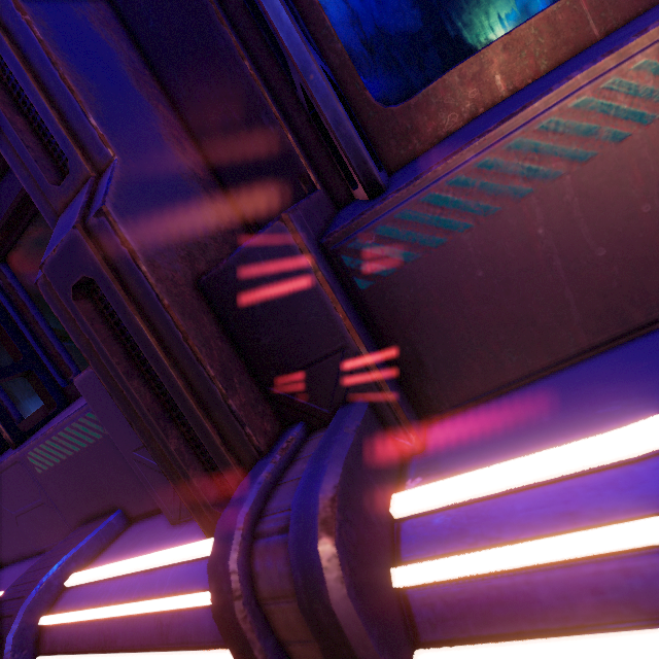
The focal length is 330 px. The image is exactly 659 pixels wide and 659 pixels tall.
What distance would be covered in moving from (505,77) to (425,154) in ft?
1.50

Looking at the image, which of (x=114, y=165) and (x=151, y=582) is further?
(x=151, y=582)

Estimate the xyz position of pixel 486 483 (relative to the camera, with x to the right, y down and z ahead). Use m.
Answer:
(0.32, 0.31, 0.67)

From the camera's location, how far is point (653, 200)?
0.80 meters

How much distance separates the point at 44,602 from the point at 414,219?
212 centimetres

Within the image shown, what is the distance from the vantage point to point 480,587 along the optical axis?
58 cm

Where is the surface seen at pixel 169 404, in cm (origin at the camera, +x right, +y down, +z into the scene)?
(-50, 23, 103)

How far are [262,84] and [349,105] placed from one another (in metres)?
0.36

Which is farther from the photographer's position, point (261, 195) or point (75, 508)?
point (75, 508)

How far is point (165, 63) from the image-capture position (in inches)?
55.2

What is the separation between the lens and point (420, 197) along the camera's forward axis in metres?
0.90

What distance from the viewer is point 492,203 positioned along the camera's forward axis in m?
0.87

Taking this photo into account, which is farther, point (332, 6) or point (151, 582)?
point (332, 6)

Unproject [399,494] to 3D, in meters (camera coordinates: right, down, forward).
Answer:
(0.16, 0.39, 0.78)

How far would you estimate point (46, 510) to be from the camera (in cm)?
205

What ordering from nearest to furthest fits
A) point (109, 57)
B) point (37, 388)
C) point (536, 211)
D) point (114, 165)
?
point (536, 211) < point (114, 165) < point (109, 57) < point (37, 388)

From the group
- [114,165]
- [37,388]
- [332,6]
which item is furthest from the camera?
[37,388]

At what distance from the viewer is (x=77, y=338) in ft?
3.34

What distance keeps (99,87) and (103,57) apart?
212 mm

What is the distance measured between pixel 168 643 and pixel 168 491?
52cm

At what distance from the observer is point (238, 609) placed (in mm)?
618

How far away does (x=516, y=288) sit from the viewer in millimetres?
900

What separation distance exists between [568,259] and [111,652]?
184 cm
